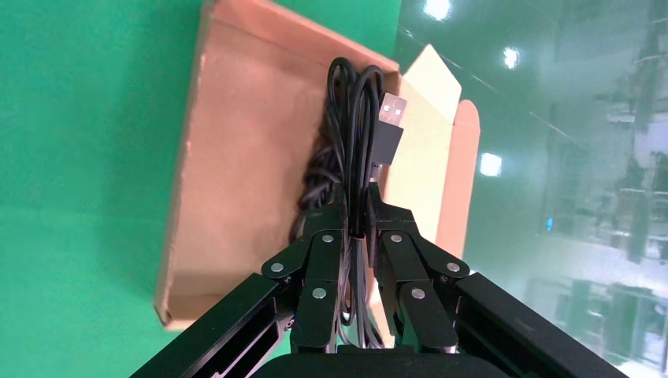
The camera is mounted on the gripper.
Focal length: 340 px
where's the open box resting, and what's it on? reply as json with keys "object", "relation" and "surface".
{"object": "open box", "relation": "on", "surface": "green surface"}
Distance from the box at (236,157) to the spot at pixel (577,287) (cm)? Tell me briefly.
The spot at pixel (577,287) and the box at (236,157) sit about 85.9cm from each other.
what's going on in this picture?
a black two-fingered gripper is holding a bundled black usb cable over an open cardboard box on a green surface, with a blurry room in the background.
